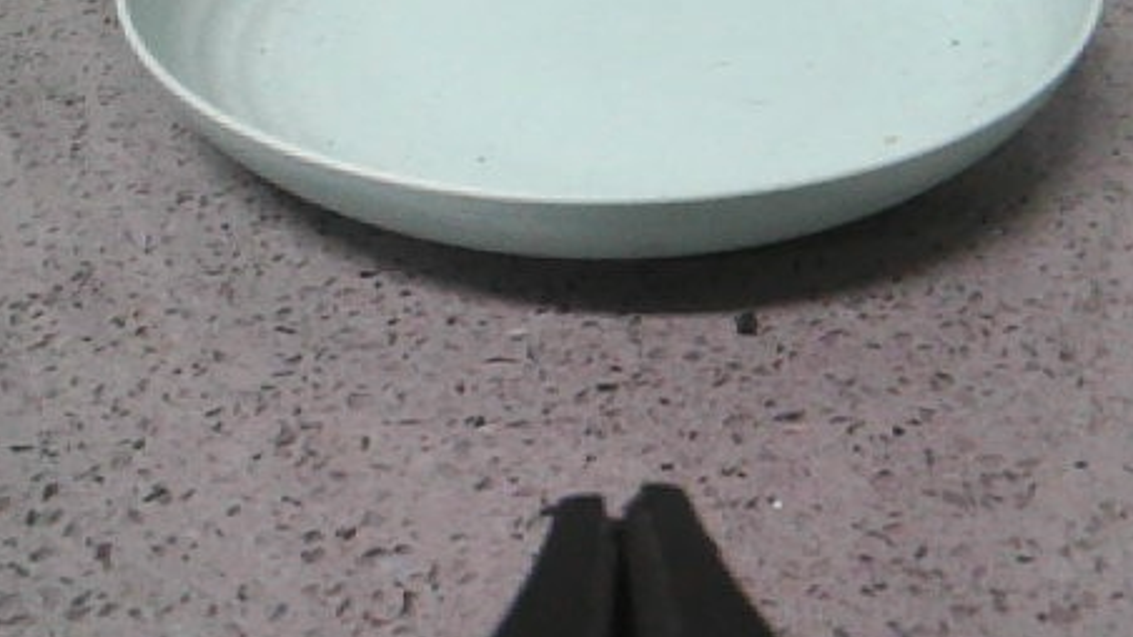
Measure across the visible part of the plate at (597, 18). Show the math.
Real span: about 18.1 cm
Edges: (121, 18), (1096, 18)
Span in the image = 1096 - 121 = 975 px
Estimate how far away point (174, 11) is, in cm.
25.4
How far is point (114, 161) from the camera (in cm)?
23.8
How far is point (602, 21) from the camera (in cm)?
27.8
